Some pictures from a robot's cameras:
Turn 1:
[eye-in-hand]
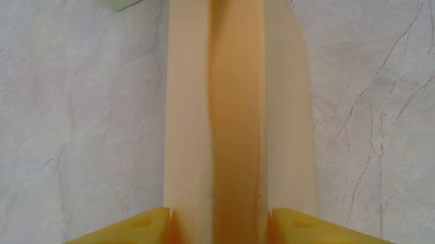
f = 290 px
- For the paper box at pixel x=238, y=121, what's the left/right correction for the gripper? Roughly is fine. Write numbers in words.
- right: six millimetres
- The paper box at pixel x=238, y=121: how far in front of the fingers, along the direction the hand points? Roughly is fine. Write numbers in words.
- eighteen millimetres
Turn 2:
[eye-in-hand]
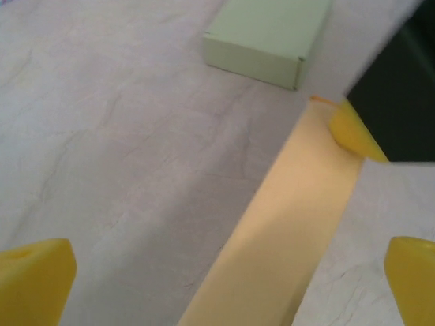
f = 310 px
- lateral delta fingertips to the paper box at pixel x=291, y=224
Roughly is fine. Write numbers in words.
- right: twenty-nine millimetres
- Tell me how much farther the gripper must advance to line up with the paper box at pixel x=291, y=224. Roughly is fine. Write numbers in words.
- forty-three millimetres
